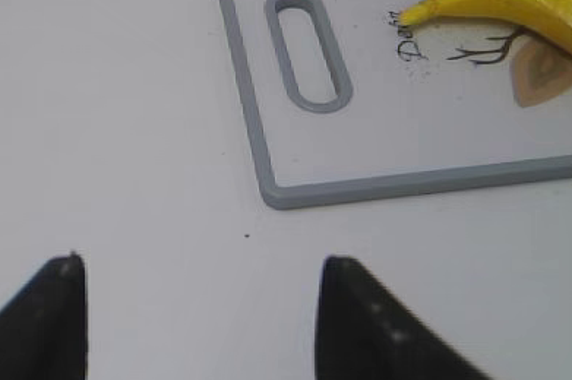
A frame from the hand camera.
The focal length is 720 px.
Input: Lateral shift needed to align the end effector with the banana?
Output: 0.221m right
Input: How far forward, along the gripper's axis, is the banana from the tips of the jaws?
Output: approximately 0.325m
